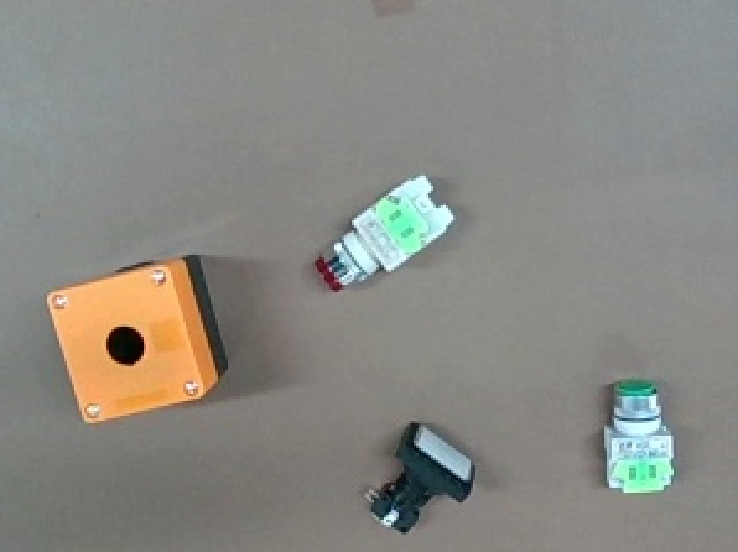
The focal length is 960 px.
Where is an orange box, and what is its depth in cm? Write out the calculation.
Position in the image: (137, 327)
Edges: (121, 272), (156, 406)
Size in the image = √((156 - 121)² + (406 - 272)²) = 138 px
Actual size ≈ 7.7 cm
Depth = focal length · actual size / size in the image = 960 · 7.7 / 138 = 53.6 cm
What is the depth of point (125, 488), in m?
0.606
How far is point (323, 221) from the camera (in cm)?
58.0
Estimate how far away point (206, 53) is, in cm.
56.5
